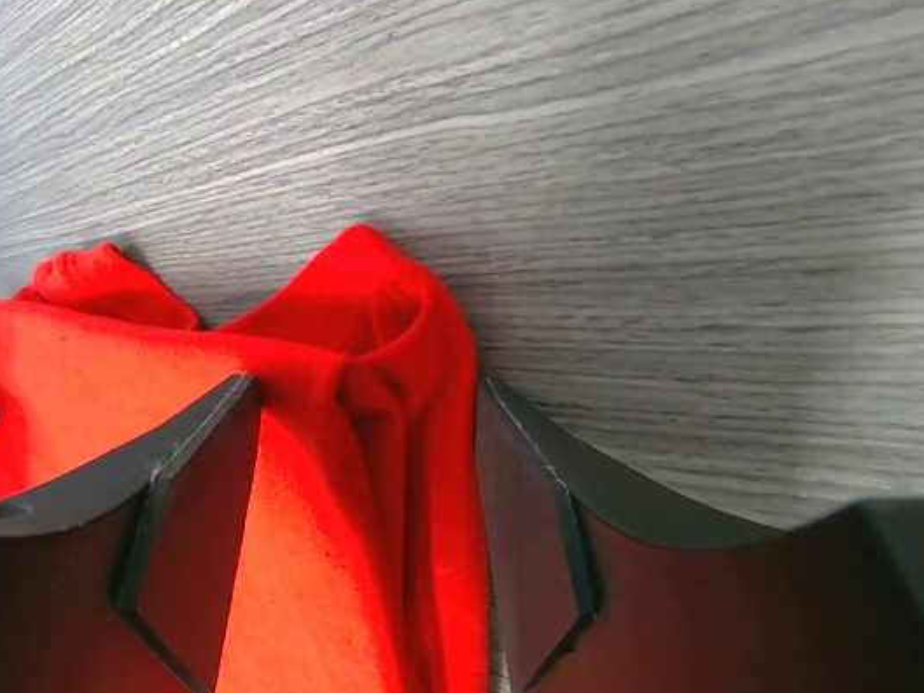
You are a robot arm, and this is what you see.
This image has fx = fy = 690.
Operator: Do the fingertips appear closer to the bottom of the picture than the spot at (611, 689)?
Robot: No.
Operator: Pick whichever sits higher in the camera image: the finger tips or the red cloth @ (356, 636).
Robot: The finger tips are higher in the camera image.
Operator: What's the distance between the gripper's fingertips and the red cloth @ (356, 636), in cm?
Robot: Looks like 5.3 centimetres.
